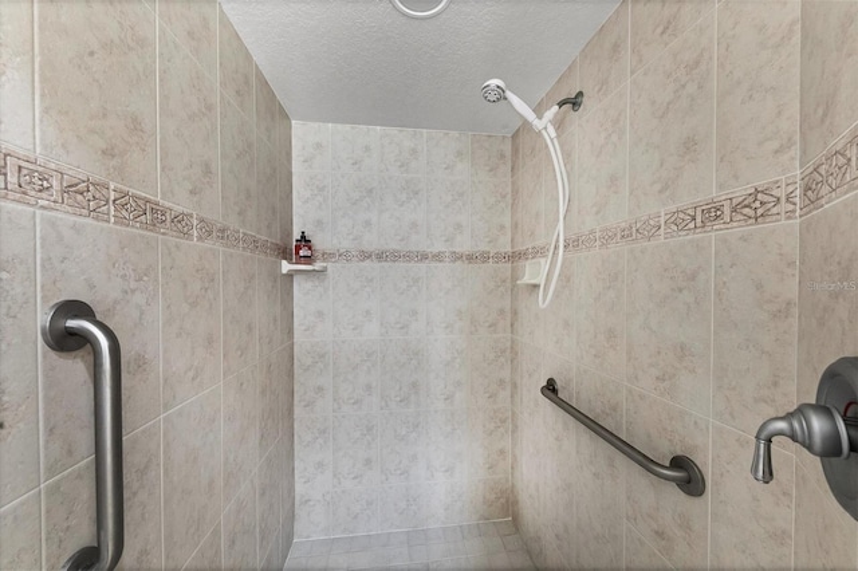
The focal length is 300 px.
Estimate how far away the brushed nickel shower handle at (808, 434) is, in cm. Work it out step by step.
Edges: (752, 458), (848, 427)
Actual span ≈ 11.0 cm
Span in pixels = √((848 - 752)² + (458 - 427)²) = 101 px
Distance = focal length · actual span / span in pixels = 300 · 11.0 / 101 = 32.7 cm
